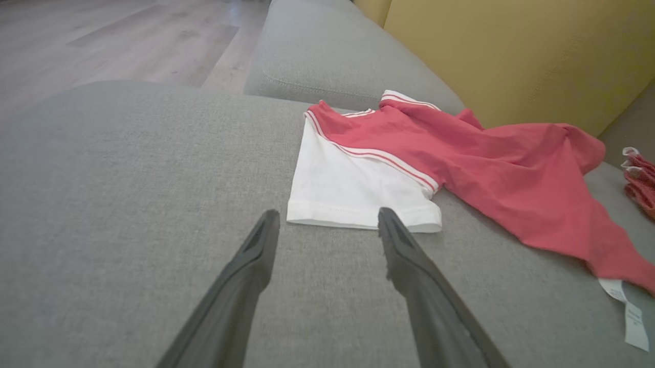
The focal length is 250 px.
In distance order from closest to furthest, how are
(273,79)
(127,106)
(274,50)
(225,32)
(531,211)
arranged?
(531,211) → (127,106) → (273,79) → (274,50) → (225,32)

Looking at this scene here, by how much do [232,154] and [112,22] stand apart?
6.732ft

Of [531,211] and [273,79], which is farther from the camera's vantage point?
[273,79]

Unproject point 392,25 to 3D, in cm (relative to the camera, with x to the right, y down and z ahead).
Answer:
(32.5, -85.2, 122.4)

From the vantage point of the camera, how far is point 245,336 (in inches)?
2.70

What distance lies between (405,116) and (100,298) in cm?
39.1

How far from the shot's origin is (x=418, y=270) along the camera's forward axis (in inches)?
2.90

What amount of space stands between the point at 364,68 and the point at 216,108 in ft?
1.352

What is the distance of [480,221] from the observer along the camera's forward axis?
23.6 cm

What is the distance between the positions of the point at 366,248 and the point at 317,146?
0.357 ft

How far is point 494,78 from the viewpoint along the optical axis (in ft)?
2.018

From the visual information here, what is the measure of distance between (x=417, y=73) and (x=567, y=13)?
31.5 cm

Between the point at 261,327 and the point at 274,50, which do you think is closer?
the point at 261,327

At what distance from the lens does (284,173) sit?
230mm

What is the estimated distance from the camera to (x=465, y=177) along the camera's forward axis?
23.8 centimetres

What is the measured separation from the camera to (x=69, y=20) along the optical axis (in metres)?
1.385

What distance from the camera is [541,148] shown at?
12.26 inches

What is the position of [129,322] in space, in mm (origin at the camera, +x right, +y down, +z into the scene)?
(-107, 69, 130)

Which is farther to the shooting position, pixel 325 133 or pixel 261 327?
pixel 325 133

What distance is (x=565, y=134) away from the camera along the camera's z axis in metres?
0.327

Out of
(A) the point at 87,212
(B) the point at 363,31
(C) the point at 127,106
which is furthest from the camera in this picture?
(B) the point at 363,31

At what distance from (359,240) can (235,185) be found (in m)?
0.112

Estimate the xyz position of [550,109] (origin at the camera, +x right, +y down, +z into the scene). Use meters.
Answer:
(0.506, -0.196, 0.544)
